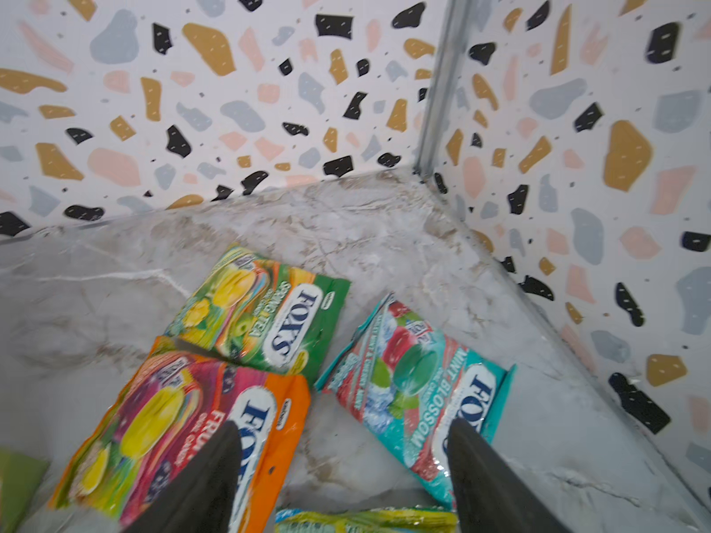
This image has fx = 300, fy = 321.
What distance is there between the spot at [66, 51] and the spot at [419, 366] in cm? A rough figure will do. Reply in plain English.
~49 cm
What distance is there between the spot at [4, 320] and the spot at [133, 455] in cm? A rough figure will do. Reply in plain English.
~25 cm
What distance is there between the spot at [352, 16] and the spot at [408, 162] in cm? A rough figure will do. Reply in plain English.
~24 cm
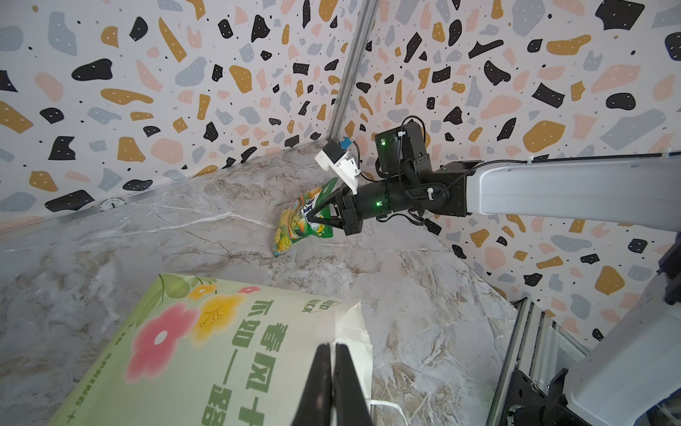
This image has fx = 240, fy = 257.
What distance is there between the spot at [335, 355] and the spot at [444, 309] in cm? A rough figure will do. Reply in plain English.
~51 cm
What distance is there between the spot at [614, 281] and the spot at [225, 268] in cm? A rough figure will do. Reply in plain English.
~80 cm
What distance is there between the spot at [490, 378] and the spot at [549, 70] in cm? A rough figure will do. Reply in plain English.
~57 cm
